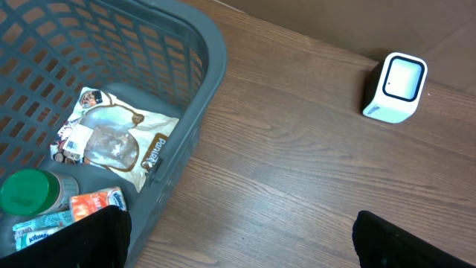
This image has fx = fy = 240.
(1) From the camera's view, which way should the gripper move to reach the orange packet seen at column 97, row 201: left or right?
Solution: Left.
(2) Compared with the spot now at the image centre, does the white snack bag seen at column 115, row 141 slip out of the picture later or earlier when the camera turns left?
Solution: Later.
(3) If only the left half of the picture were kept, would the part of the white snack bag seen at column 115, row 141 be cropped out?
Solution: No.
